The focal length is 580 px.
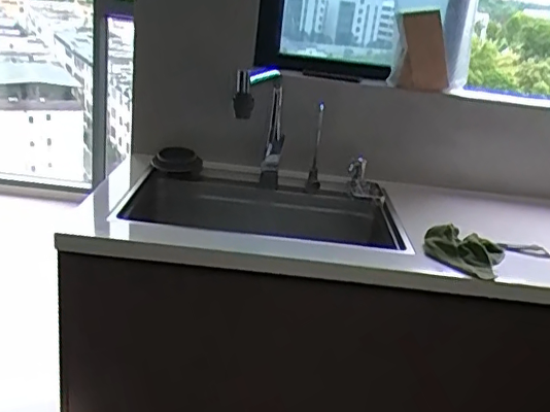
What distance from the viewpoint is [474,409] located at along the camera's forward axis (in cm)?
134.2

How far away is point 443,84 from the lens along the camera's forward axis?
1632mm

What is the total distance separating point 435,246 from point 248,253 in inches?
15.64

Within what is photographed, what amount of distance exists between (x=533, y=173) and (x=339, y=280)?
89.2cm

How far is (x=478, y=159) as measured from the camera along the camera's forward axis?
1.731m

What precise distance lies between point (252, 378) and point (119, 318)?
13.48 inches

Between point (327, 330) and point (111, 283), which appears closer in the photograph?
point (111, 283)

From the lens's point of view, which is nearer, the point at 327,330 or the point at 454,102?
the point at 327,330

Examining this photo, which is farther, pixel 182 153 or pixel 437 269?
pixel 182 153

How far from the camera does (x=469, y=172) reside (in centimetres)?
174.0

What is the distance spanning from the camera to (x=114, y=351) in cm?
128.3

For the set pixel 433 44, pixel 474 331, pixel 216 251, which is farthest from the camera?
pixel 433 44

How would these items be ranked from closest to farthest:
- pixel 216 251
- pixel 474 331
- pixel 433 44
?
pixel 216 251 → pixel 474 331 → pixel 433 44

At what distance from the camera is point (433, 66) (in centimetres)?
159.6

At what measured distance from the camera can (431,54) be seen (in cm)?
157.0

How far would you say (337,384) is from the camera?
4.421 feet

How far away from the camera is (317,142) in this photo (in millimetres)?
1474

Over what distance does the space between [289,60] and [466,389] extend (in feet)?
2.958

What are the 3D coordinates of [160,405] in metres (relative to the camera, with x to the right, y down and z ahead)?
(-0.270, 0.469, 1.364)

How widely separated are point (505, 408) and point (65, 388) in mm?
1015

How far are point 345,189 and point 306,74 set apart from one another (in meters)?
0.306

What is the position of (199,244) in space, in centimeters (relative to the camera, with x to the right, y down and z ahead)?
(-14.2, 7.3, 108.9)

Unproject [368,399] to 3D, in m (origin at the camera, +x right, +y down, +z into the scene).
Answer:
(0.218, 0.451, 1.353)
